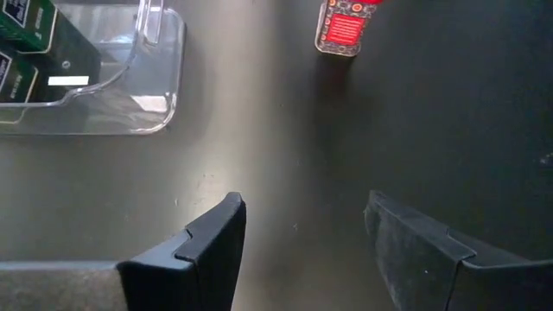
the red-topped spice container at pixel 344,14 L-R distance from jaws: Right by 4.6 cm
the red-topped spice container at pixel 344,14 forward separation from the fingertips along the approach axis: 17.6 cm
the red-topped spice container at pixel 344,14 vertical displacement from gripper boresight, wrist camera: Up by 9.1 cm
